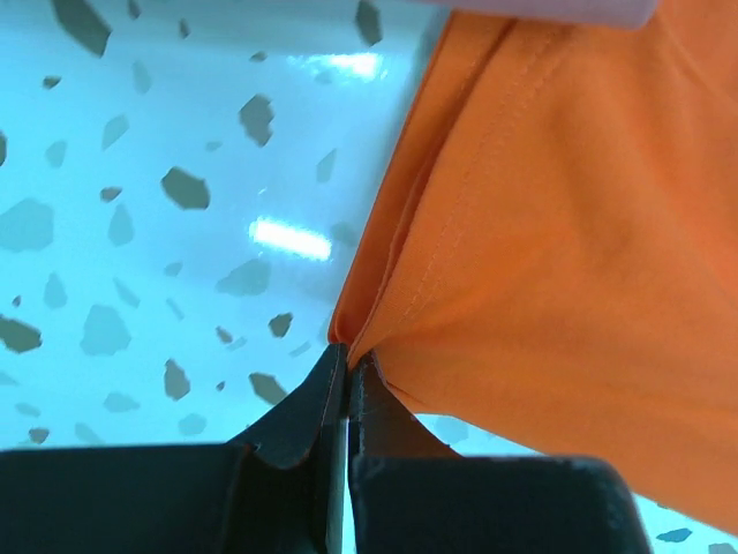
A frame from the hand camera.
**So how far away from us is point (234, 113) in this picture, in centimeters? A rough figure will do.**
Its depth is about 16 centimeters.

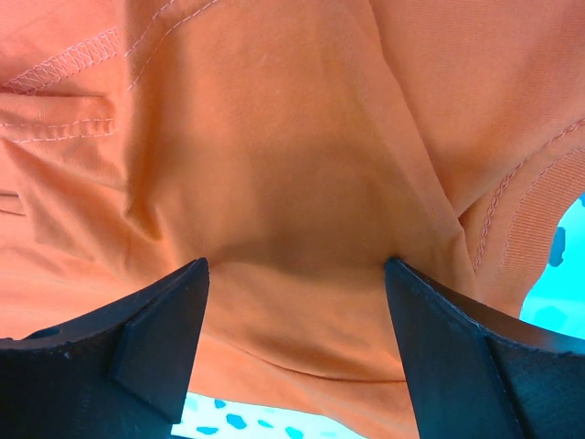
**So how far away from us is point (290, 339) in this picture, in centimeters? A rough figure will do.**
Its depth is about 16 centimeters.

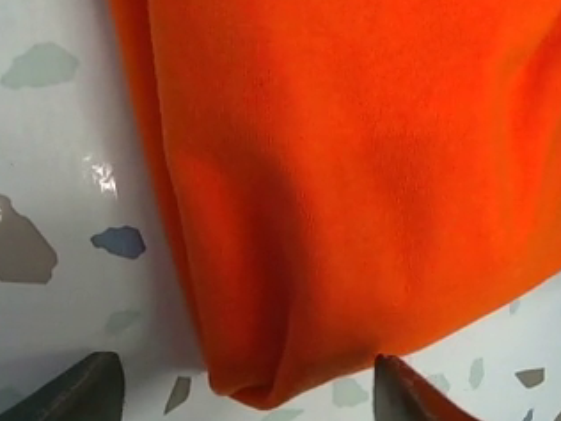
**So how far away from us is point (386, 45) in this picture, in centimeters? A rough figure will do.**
Its depth is about 13 centimeters.

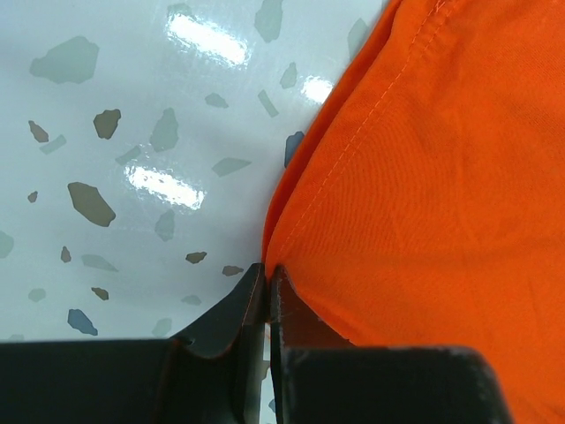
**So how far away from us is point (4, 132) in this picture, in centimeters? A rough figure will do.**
Its depth is about 13 centimeters.

